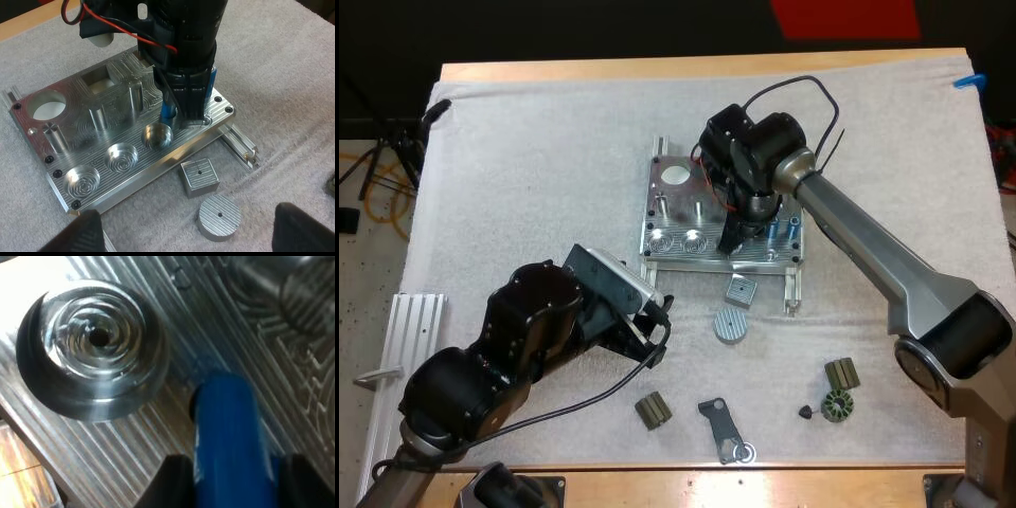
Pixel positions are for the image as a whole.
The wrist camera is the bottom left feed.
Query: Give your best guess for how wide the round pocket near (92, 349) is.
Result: The round pocket near (92, 349): about 4 cm.
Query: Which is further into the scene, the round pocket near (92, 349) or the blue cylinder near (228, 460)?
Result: The round pocket is more distant.
